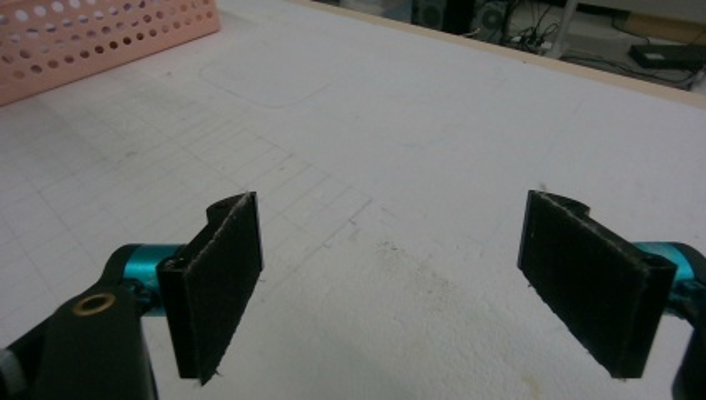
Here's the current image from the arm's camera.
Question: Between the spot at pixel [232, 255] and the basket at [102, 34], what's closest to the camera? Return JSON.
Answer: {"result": "spot at pixel [232, 255]"}

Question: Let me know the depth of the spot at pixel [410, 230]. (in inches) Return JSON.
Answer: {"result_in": 8.7}

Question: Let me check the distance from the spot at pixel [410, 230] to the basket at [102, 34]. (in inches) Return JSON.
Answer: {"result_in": 15.4}

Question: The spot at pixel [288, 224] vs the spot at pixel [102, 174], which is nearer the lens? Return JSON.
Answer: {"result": "spot at pixel [288, 224]"}

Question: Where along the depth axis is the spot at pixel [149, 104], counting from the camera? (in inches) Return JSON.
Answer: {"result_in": 13.6}

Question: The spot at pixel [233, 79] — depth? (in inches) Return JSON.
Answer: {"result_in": 14.8}

